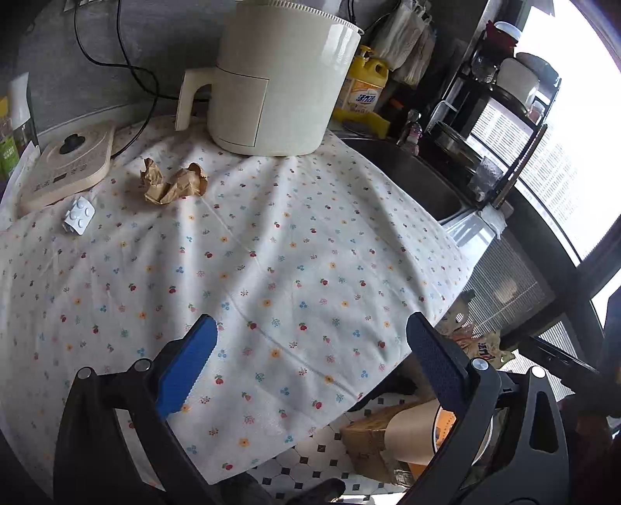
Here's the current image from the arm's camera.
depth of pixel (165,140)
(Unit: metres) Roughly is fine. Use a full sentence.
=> By my estimate, pixel (165,140) is 0.32 m from the camera.
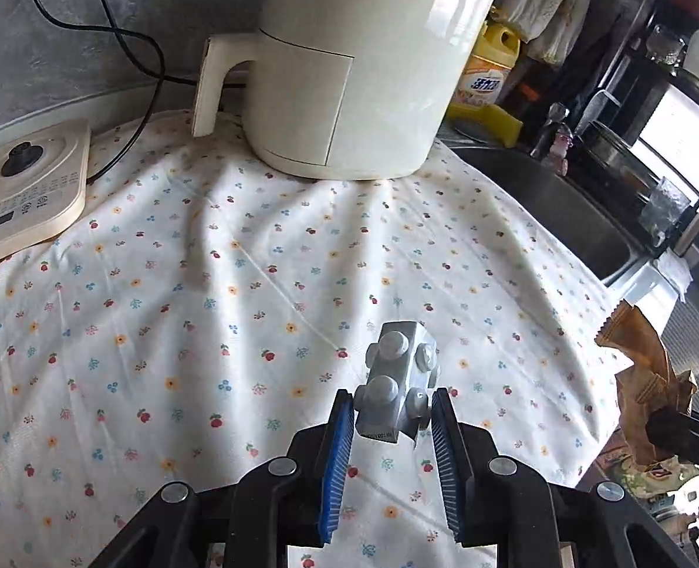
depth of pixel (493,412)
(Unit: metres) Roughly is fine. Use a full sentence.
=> By my estimate, pixel (493,412) is 0.22 m from the camera.
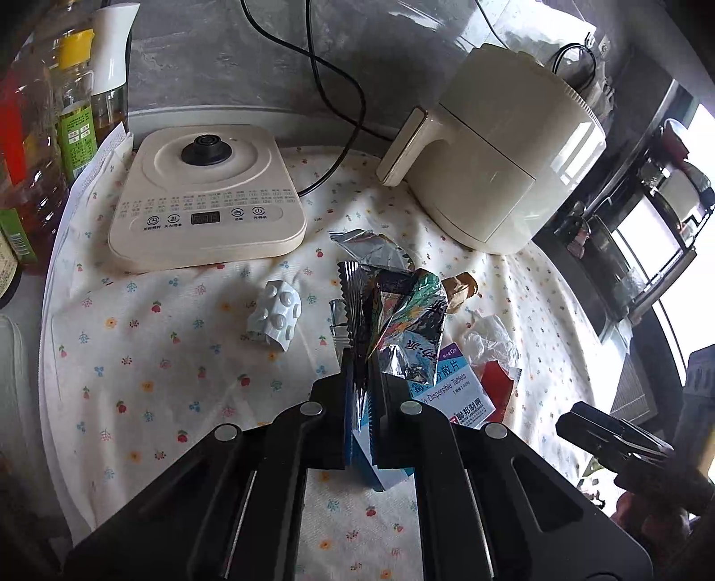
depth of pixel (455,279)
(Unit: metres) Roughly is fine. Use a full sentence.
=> By my estimate, pixel (455,279) is 0.23 m from the camera.
